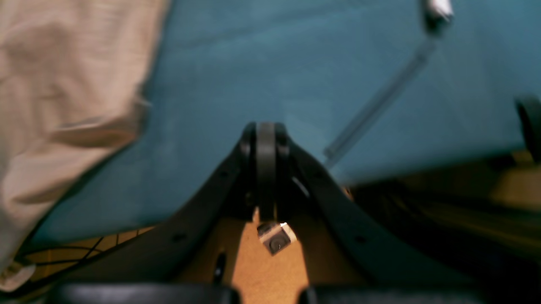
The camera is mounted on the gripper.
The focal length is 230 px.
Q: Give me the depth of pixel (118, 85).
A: 0.229 meters.
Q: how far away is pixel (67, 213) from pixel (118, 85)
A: 0.136 meters.
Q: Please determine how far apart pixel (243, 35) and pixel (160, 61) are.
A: 0.089 meters.
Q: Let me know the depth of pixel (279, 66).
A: 0.233 meters.
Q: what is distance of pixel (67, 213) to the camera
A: 0.225 meters.
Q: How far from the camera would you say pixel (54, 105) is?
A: 0.232 meters.
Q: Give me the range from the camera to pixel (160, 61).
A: 0.236 meters.
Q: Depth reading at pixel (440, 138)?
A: 0.222 meters.
